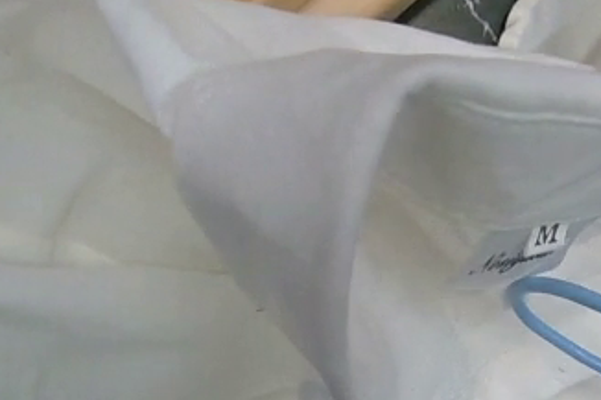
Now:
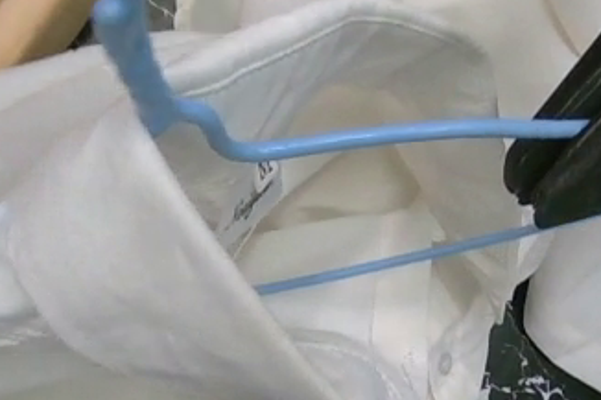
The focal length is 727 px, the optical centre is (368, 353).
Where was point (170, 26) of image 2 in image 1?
[488, 43]
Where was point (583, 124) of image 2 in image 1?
out of view
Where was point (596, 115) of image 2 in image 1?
out of view
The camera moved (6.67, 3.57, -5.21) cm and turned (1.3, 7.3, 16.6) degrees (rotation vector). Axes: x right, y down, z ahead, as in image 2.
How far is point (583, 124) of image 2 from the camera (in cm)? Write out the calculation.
Same point in image 1: out of view, so can't triangulate
Estimated depth ≈ 15.3 cm
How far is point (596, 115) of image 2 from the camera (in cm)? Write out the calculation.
Same point in image 1: out of view, so can't triangulate
Estimated depth ≈ 15.3 cm
